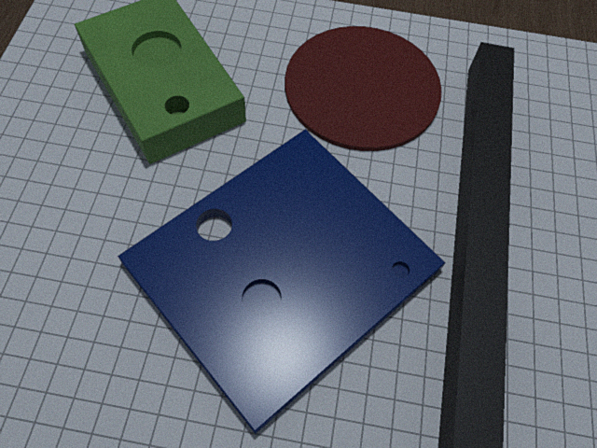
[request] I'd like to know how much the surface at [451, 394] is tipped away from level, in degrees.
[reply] 90 deg
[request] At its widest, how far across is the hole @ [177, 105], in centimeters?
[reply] 1.3 centimeters
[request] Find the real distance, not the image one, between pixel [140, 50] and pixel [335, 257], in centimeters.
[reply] 16.7 centimeters
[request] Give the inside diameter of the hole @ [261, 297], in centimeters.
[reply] 1.9 centimeters
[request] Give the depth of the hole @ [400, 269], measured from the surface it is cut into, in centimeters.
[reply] 0.3 centimeters
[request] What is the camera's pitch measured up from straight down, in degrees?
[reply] 28 deg
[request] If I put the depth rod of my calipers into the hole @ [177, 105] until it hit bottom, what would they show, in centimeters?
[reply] 1.2 centimeters
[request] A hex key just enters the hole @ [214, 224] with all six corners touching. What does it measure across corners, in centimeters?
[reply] 1.8 centimeters
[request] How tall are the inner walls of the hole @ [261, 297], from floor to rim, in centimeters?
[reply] 0.5 centimeters
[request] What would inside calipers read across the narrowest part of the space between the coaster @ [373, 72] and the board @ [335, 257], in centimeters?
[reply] 0.6 centimeters
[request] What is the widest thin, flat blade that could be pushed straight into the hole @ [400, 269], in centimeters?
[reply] 0.9 centimeters
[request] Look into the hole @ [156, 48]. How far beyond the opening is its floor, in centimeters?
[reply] 0.5 centimeters
